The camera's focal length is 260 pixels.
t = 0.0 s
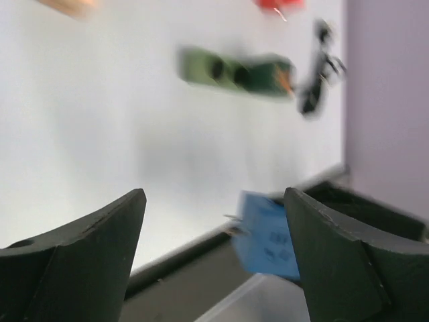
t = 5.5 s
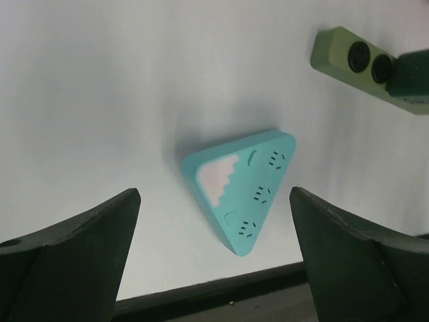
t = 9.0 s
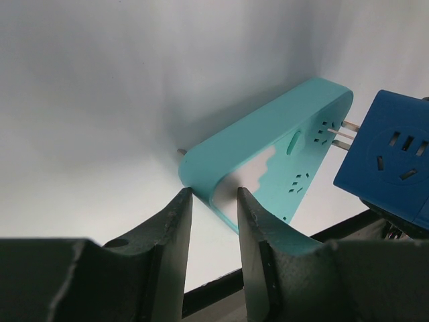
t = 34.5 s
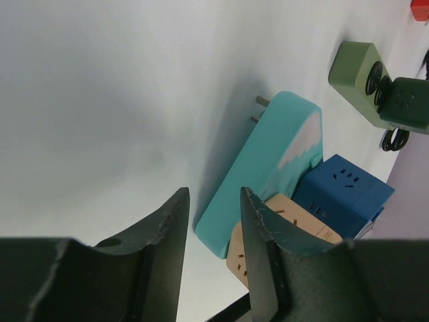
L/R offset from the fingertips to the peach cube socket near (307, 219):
6.7 centimetres to the right
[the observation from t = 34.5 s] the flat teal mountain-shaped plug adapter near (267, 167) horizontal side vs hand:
right
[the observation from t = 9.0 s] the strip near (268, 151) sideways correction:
3.1 centimetres to the right
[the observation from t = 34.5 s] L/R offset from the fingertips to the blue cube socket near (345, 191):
10.8 centimetres to the right
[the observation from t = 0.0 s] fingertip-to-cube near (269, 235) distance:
8.9 centimetres
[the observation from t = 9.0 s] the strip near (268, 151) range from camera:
14.9 centimetres
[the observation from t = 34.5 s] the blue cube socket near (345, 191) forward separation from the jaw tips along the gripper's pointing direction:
3.5 centimetres
